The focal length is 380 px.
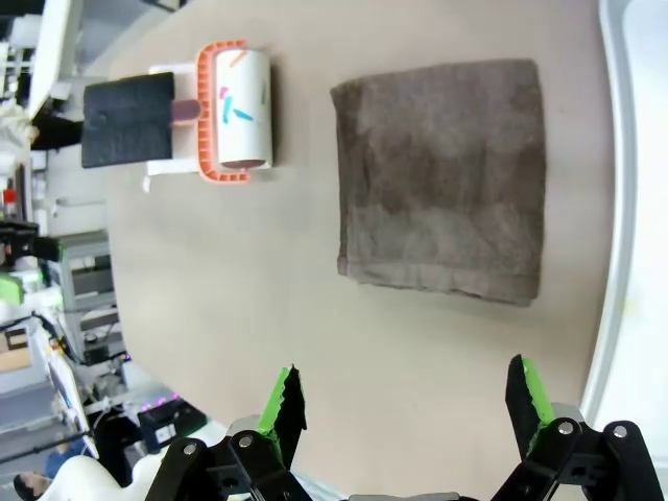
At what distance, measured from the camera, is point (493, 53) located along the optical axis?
8.41 inches

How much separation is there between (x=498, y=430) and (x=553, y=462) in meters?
0.222

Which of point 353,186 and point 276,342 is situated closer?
point 353,186

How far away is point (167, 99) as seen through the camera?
29.0cm

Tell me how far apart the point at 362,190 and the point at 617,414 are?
254mm

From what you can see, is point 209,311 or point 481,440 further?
point 209,311

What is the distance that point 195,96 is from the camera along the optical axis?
31.1 cm

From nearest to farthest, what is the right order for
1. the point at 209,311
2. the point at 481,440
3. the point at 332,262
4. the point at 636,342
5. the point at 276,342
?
the point at 636,342, the point at 481,440, the point at 332,262, the point at 276,342, the point at 209,311

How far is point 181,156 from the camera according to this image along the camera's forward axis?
0.319 metres

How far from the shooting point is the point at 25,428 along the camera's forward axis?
320.0cm

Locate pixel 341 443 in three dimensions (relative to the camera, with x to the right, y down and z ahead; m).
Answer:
(0.014, 0.184, 0.357)

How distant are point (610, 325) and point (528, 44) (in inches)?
7.24

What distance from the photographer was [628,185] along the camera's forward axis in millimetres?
167

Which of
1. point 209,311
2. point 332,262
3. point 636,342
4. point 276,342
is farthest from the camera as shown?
point 209,311

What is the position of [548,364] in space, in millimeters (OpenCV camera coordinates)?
(151, 71, 225)

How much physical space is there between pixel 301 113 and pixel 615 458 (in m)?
0.328

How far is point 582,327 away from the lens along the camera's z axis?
20.8 cm

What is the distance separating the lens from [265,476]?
0.077 metres

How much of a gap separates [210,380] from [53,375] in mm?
2208

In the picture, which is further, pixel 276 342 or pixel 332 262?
pixel 276 342

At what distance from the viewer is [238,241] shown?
400 millimetres

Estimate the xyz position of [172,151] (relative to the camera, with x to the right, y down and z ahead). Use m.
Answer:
(-0.139, -0.098, 0.312)

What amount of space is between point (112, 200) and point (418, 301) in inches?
23.11
